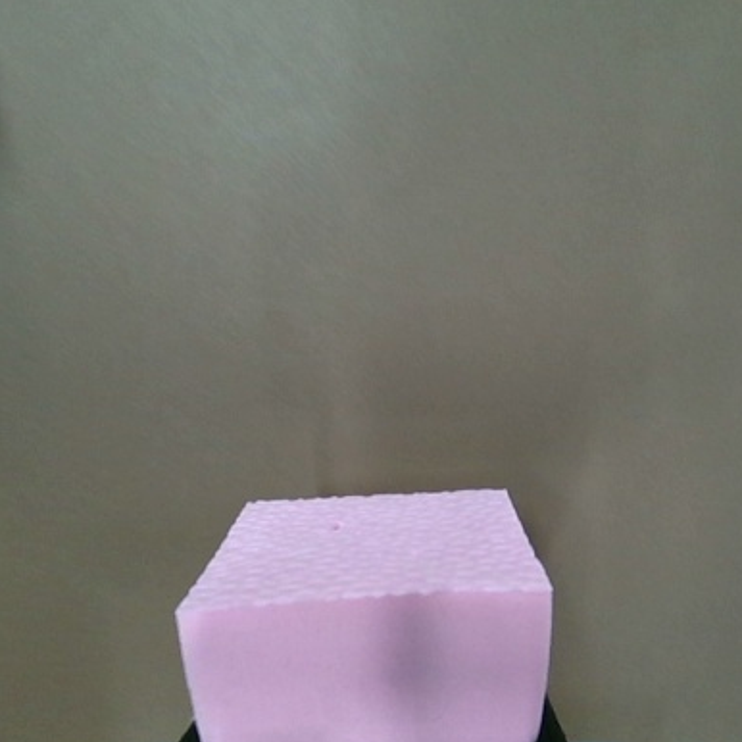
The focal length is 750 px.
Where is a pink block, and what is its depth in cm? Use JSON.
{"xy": [364, 637], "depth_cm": 11.5}
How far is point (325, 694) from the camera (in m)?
0.117
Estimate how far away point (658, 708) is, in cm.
22.5
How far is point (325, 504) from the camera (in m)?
0.168
